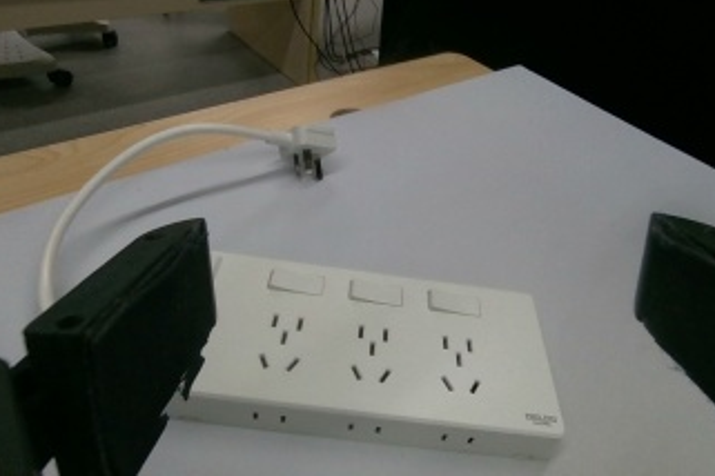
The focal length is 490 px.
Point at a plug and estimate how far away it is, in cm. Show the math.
Pixel: (310, 145)
Edges: (281, 152), (330, 152)
Size in the image = 330 − 281 = 49 px
Real size ≈ 3.7 cm
Depth = focal length × real size / size in the image = 490 × 3.7 / 49 = 37.0 cm
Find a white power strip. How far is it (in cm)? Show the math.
Pixel: (361, 357)
Edges: (364, 439), (386, 275)
Size in the image = √((386 − 364)² + (439 − 275)²) = 165 px
Real size ≈ 8.7 cm
Depth = focal length × real size / size in the image = 490 × 8.7 / 165 = 25.8 cm
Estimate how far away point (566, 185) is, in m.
0.421
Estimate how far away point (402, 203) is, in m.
0.369
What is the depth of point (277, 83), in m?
1.803
